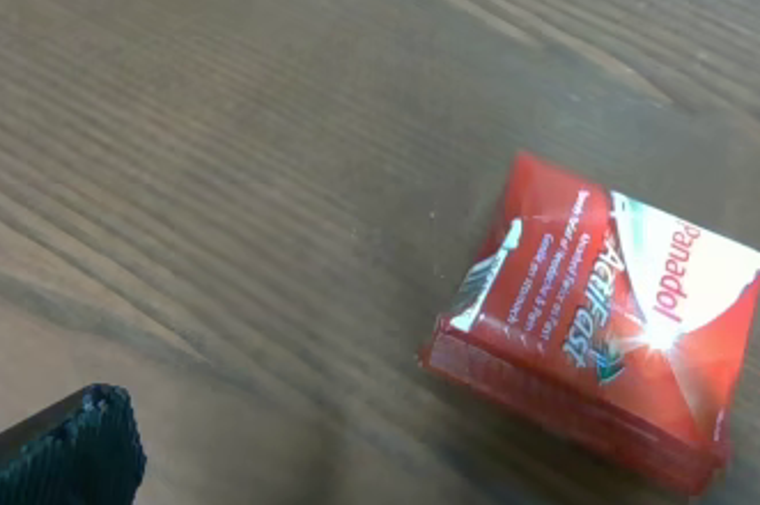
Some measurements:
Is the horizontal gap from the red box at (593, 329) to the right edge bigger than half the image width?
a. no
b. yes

a

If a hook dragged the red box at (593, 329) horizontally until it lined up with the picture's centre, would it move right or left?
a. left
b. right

a

